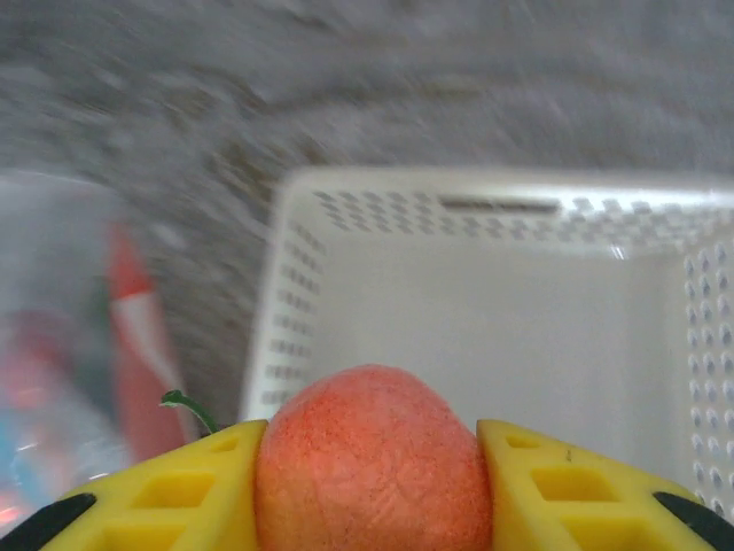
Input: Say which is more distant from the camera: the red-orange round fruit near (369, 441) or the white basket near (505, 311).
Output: The white basket
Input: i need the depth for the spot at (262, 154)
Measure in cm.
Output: ~37.1 cm
